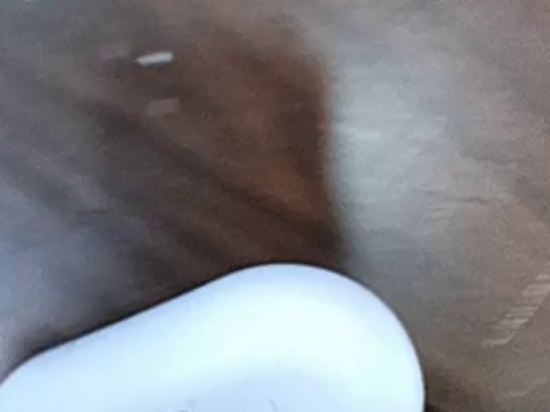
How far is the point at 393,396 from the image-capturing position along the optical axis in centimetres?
8.8

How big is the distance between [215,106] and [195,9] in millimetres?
16

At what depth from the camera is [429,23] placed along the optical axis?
0.339 feet

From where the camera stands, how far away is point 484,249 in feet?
0.347

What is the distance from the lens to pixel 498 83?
104mm

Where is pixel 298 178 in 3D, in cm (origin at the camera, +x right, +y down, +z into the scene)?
(0.4, -0.4, 10.5)

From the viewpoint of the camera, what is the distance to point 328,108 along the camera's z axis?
0.343 ft

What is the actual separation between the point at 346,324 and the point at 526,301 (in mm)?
36

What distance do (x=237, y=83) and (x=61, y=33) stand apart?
3.0cm

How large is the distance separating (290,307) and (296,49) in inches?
1.59

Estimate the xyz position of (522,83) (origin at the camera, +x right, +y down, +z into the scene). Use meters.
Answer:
(0.040, -0.018, 0.104)

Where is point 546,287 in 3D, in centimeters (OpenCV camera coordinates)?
(4.4, 1.4, 10.6)

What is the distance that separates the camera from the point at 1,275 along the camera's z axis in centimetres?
10.7

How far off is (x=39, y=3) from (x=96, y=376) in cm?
6.1

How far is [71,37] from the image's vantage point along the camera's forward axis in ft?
0.342

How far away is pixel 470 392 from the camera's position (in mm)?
108

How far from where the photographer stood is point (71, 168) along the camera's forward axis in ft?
0.347

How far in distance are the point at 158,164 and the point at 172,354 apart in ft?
0.109
